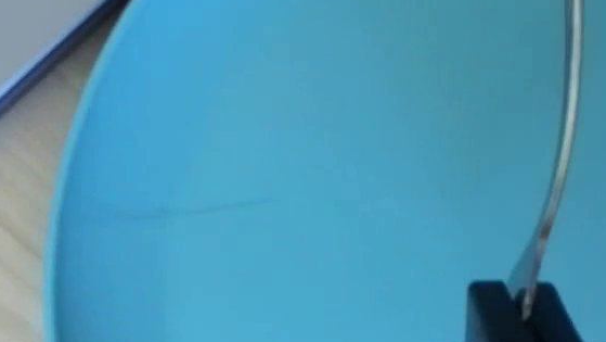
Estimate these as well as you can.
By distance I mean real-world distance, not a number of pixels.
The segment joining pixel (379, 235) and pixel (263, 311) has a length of 3.3 centimetres.
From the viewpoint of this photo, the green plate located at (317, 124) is 19.5 centimetres away.
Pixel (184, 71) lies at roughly 20.2 centimetres from the camera.
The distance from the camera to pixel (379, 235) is 19.0 centimetres.
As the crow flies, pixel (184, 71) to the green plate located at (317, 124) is 3.5 centimetres.
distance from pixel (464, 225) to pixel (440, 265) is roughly 1.1 centimetres
